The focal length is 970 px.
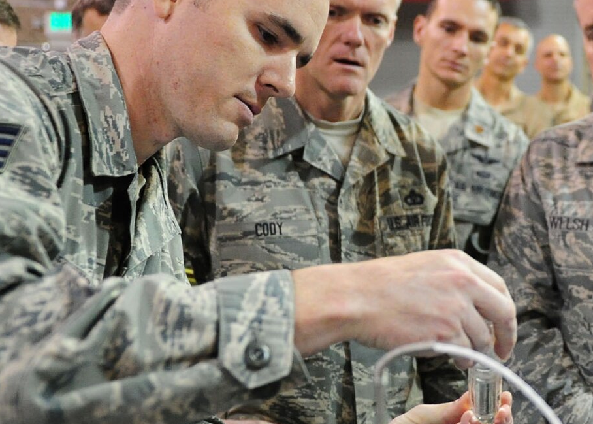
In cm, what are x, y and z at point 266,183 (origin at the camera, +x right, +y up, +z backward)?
(-6, 6, -205)

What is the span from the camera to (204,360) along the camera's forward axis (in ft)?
2.70

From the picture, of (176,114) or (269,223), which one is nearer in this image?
(176,114)

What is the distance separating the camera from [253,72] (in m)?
1.21

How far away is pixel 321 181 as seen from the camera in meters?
2.09

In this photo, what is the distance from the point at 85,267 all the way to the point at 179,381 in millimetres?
364

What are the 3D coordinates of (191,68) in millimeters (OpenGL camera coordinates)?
(-124, 170, -1194)

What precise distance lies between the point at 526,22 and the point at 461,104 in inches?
183

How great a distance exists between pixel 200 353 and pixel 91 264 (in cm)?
37

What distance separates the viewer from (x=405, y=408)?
6.66 ft

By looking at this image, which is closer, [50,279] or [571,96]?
[50,279]

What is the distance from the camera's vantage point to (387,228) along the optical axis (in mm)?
2108

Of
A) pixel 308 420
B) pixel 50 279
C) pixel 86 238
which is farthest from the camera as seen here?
pixel 308 420

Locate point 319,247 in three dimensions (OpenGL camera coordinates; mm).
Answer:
(48, -75, -2031)

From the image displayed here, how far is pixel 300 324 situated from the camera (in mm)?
866

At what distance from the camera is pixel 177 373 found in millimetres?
807

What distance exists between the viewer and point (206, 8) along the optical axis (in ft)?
3.95

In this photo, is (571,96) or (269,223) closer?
(269,223)

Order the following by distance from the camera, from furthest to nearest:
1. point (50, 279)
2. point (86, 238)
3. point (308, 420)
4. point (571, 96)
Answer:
point (571, 96), point (308, 420), point (86, 238), point (50, 279)

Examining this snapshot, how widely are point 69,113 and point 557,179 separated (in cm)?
126

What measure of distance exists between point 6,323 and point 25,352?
3 centimetres

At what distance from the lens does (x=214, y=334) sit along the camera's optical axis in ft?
2.72

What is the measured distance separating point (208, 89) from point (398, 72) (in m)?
6.34
